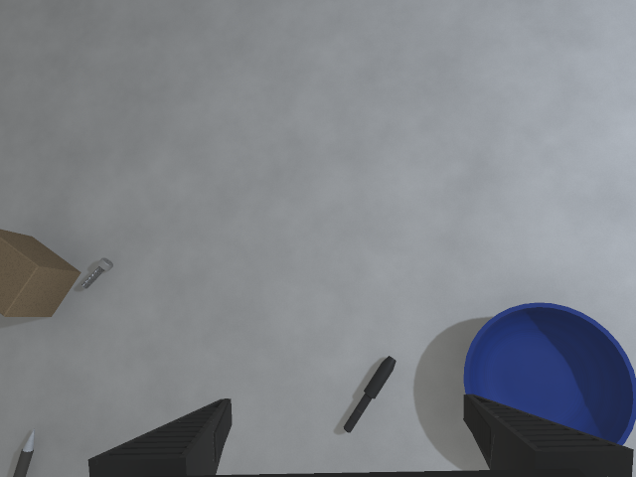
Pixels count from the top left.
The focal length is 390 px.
Question: Less than 220 mm from the camera: is that where the bolt located at [97, 271] is?
Answer: No

Question: Less than 200 mm between the lens and the spot at [559, 317]?
Answer: No

Question: What depth does the camera see the spot at [600, 261] at (mm)?
Answer: 281 mm

Question: Range to the bowl located at [555, 369] (mm)?
Answer: 269 mm

Question: Between the plug located at [371, 391] and the spot at [133, 116], which is further from where the shot was taken?
Answer: The spot at [133, 116]

Question: What's the camera depth reading for the spot at [203, 383] (mm)?
Answer: 309 mm

